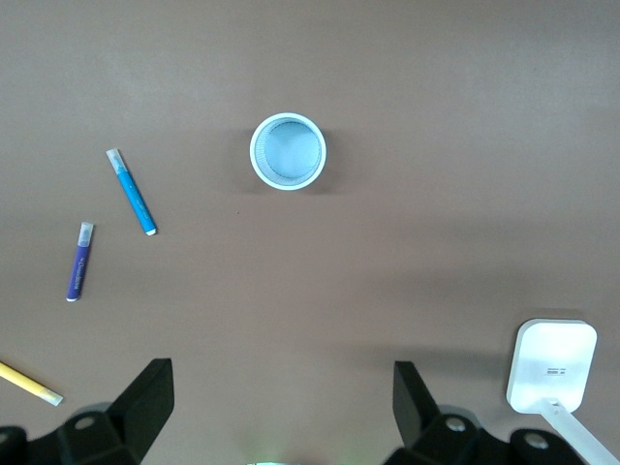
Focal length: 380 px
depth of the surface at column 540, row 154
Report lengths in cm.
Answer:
approximately 53 cm
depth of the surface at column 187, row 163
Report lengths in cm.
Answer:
approximately 54 cm
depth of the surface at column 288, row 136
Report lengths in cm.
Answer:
approximately 52 cm
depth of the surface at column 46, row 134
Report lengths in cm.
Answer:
approximately 53 cm
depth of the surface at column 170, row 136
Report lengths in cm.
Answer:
approximately 53 cm
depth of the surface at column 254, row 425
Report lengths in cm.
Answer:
approximately 65 cm
